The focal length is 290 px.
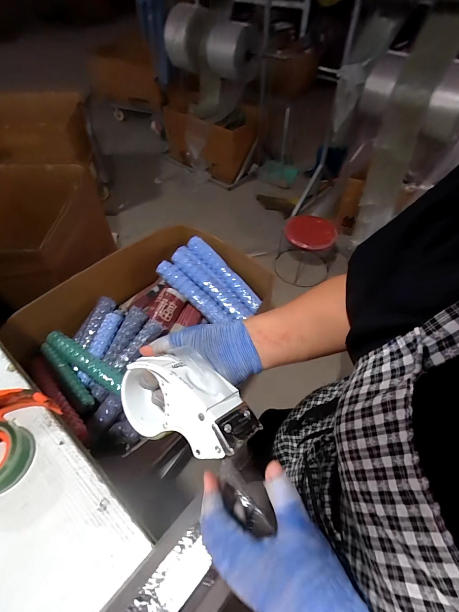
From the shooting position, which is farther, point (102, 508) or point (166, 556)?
point (102, 508)

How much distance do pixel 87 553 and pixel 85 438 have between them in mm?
421

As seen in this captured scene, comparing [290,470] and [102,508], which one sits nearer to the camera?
[102,508]

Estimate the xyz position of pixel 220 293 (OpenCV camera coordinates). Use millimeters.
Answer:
(-35, -47, 1123)

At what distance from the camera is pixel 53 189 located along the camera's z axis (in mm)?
1310

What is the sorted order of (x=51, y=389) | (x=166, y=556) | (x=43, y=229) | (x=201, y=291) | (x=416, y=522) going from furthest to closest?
1. (x=43, y=229)
2. (x=201, y=291)
3. (x=51, y=389)
4. (x=166, y=556)
5. (x=416, y=522)

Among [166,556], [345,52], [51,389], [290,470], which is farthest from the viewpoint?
[345,52]

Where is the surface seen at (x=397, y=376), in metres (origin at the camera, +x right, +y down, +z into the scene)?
(0.127, 0.053, 0.219)

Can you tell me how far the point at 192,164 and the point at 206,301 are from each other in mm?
1789

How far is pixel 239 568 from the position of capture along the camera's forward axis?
0.746 feet

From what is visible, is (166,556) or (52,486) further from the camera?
(52,486)

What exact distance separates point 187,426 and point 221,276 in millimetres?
915

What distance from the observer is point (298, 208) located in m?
2.172

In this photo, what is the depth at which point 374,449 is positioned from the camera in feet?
0.726

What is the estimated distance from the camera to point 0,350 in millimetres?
572

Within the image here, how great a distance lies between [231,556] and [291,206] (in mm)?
2207

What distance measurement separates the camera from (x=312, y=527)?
0.233m

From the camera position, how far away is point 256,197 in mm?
2272

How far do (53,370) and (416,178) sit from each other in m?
2.095

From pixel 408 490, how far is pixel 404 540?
31 mm

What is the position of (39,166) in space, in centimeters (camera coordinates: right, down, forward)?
(-83.7, -61.6, 127.8)

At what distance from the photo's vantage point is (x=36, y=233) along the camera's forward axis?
139.6cm

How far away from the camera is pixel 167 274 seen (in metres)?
1.077
